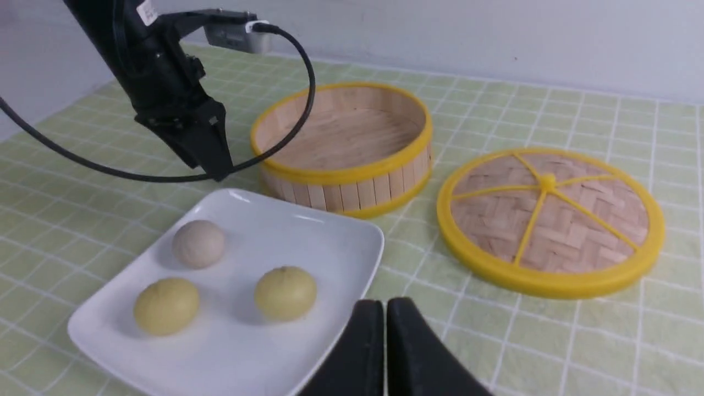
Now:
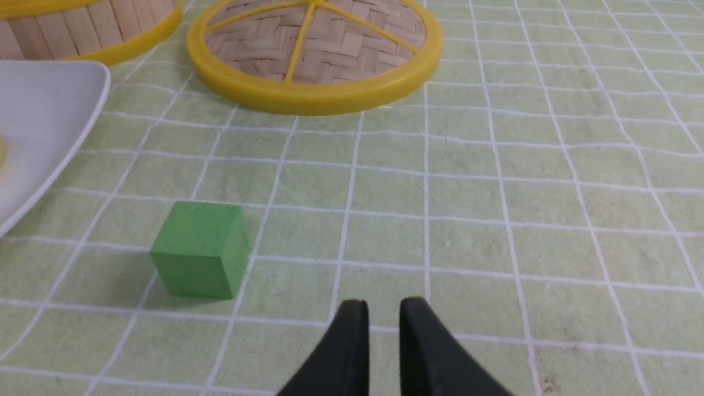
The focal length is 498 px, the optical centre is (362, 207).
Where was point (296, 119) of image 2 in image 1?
[518, 297]
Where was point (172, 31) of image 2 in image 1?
[423, 186]
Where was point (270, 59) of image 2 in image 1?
[503, 240]
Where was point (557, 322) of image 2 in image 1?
out of view
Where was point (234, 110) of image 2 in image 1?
[468, 277]
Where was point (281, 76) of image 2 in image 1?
[511, 258]
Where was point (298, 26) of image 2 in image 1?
[530, 212]
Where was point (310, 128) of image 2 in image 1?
[530, 310]
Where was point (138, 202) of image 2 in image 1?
hidden
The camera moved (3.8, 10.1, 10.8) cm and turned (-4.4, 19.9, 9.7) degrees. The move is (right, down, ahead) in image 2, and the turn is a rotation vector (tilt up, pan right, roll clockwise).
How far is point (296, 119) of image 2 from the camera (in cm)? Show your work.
Match in image 1: (518, 297)
Lens distortion: small
Without the rotation = (518, 297) rotated by (4.4, -19.9, -9.7) degrees = (349, 243)
Disparity in y = 243 - 119 = 124 px
Pixels from centre = 243 - 207 = 36 px
Depth = (focal length * move down - pixels from centre * move ahead) / disparity = (498 * 10.1 - 36 * 10.8) / 124 = (5029.8 - 388.8) / 124 = 4641 / 124 = 37.4 cm
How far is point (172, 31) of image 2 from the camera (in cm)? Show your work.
Match in image 1: (423, 186)
Lens distortion: small
Without the rotation = (423, 186) rotated by (4.4, -19.9, -9.7) degrees = (240, 151)
Disparity in y = 151 - 31 = 120 px
Pixels from centre = 151 - 207 = -56 px
Depth = (focal length * move down - pixels from centre * move ahead) / disparity = (498 * 10.1 - (-56) * 10.8) / 120 = (5029.8 - (-604.8)) / 120 = 5634.6 / 120 = 47.0 cm
